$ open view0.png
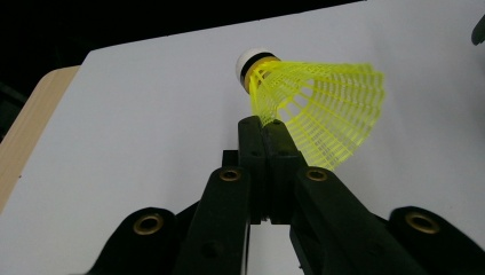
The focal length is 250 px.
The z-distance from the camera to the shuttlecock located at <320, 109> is 5.9 inches.
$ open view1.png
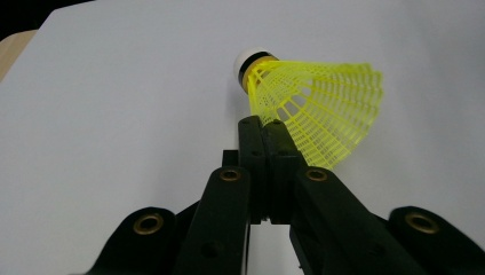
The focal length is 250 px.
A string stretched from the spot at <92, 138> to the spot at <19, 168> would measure 2.4 inches.
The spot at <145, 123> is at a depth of 7.4 inches.
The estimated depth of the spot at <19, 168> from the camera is 7.5 inches.
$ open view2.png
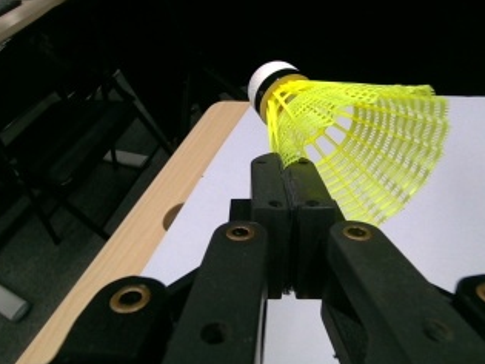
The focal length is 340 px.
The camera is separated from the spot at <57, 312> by 16.1 inches.
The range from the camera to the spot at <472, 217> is 12.2 inches.
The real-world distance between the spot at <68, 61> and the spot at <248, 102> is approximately 31.2 inches.
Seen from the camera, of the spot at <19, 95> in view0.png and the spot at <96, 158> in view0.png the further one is the spot at <19, 95> in view0.png.
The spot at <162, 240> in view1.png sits 2.1 inches from the camera.
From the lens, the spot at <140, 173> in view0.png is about 9.2 inches away.
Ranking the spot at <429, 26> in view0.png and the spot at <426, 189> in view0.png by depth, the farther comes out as the spot at <429, 26> in view0.png.
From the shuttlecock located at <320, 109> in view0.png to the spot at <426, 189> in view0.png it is 4.1 inches.
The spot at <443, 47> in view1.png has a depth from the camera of 6.7 inches.
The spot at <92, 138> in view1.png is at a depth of 7.5 inches.
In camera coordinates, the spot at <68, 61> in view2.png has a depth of 42.7 inches.
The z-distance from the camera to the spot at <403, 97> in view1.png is 6.2 inches.
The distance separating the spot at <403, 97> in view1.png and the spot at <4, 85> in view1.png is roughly 13.8 inches.
